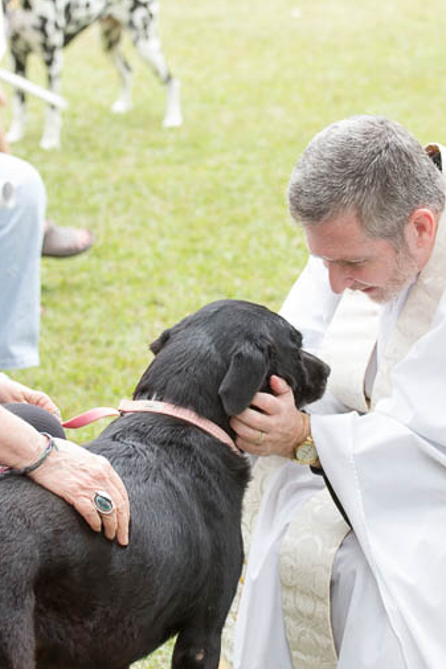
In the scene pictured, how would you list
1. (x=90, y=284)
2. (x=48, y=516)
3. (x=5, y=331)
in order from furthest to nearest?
(x=90, y=284) → (x=5, y=331) → (x=48, y=516)

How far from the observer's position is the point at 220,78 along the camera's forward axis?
1186 centimetres

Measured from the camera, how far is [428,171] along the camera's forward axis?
314 cm

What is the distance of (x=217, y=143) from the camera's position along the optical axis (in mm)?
9788

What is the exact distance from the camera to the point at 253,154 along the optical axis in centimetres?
945

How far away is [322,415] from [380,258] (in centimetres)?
50

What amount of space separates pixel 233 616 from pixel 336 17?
39.4 ft

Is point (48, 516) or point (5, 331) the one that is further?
point (5, 331)

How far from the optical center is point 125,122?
10.5 metres

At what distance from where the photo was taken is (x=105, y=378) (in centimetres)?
570

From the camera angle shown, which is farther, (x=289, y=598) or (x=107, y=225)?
(x=107, y=225)

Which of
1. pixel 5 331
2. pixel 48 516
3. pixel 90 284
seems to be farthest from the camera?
pixel 90 284

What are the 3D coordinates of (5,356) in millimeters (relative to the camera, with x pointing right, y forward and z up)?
(-1043, 5263, -105)

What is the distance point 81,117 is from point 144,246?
3.60 m

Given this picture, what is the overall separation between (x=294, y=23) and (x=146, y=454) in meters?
12.3

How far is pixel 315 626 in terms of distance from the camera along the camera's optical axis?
3211 mm

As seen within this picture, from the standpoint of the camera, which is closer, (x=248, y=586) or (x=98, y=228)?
(x=248, y=586)

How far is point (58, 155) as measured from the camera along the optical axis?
9521mm

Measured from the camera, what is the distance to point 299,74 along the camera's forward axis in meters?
11.8

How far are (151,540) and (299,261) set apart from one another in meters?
4.65

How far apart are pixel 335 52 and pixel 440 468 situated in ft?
34.1

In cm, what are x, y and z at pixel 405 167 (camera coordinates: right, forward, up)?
(52, 306, 47)

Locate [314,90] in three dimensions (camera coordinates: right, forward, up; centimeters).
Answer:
(94, 1122, 252)
